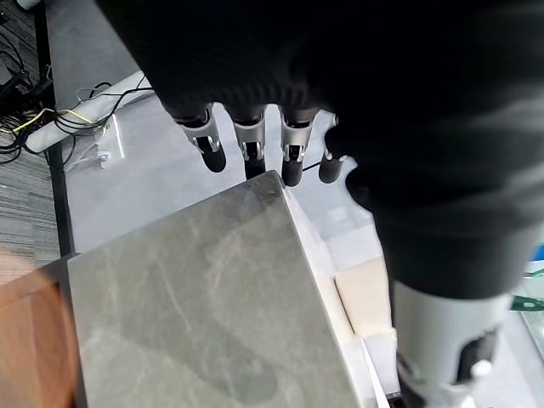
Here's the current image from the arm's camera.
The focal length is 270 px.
Between the surface at (405, 348) and the surface at (232, 351), the one that comes first in depth is the surface at (405, 348).
The Euclidean distance from the surface at (116, 338) to the surface at (232, 351) measures 0.104 m.
When the surface at (243, 74) and the surface at (156, 331) are compared by camera distance, the farther is the surface at (156, 331).
